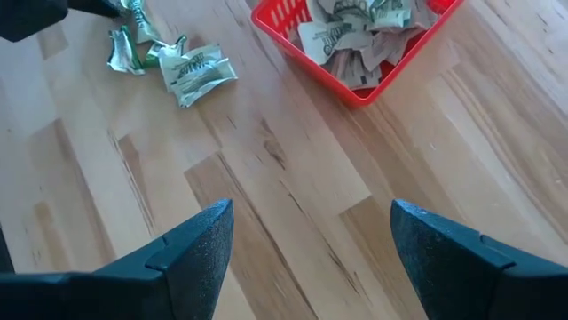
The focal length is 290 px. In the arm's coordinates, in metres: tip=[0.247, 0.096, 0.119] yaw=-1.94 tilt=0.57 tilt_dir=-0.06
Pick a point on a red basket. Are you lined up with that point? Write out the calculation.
Red basket: at (279, 14)
Going straight down, the gripper lands at: (334, 212)
Error right in the picture ≈ -0.039 m
Error up in the picture ≈ 0.158 m
Picture right, in the arm's axes = (cos(yaw), sin(yaw)) = (cos(-1.94), sin(-1.94)) = (-0.361, -0.933)
Picture up, in the arm's axes = (-sin(yaw), cos(yaw)) = (0.933, -0.361)
Move = error right * picture right + error up * picture up = -0.039 * (-0.361, -0.933) + 0.158 * (0.933, -0.361) = (0.161, -0.021) m
New position = tip + move = (0.247, 0.096) + (0.161, -0.021) = (0.408, 0.075) m
Distance to move = sqrt(0.161^2 + (-0.021)^2) = 0.162 m
Lined up (within 0.02 m)? 0.162 >= 0.02, so no
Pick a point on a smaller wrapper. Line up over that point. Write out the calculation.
Smaller wrapper: at (122, 61)
Going straight down, the gripper lands at: (334, 212)
Error right in the picture ≈ -0.201 m
Error up in the picture ≈ 0.144 m
Picture right, in the arm's axes = (cos(yaw), sin(yaw)) = (cos(-1.94), sin(-1.94)) = (-0.361, -0.933)
Picture up, in the arm's axes = (-sin(yaw), cos(yaw)) = (0.933, -0.361)
Move = error right * picture right + error up * picture up = -0.201 * (-0.361, -0.933) + 0.144 * (0.933, -0.361) = (0.207, 0.136) m
New position = tip + move = (0.247, 0.096) + (0.207, 0.136) = (0.454, 0.232) m
Distance to move = sqrt(0.207^2 + 0.136^2) = 0.248 m
Lined up before moving (within 0.02 m)? 0.248 >= 0.02, so no
